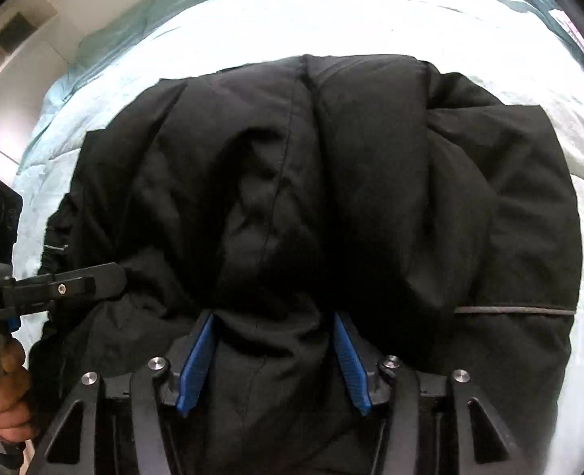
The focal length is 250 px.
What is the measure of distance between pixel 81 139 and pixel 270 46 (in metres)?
0.381

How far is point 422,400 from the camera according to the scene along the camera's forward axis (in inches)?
2.33

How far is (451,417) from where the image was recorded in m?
0.047

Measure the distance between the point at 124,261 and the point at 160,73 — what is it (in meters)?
0.371

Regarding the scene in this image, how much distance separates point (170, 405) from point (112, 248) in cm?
12.7

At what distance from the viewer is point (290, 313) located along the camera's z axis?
10.6 cm

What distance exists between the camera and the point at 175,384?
62 millimetres

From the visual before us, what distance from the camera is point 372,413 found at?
6.0cm

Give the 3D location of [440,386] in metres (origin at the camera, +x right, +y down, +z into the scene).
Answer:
(0.051, 0.049, 0.062)

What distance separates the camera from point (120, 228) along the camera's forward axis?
0.134 m

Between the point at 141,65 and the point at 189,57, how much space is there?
0.153m

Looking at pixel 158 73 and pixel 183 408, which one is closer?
pixel 183 408

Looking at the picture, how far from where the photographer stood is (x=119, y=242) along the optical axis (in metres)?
0.134

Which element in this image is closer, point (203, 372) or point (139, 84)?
point (203, 372)

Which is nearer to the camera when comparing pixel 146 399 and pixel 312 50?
pixel 146 399

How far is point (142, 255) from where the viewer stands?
0.132 meters

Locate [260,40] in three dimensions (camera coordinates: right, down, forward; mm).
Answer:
(-40, -285, 274)
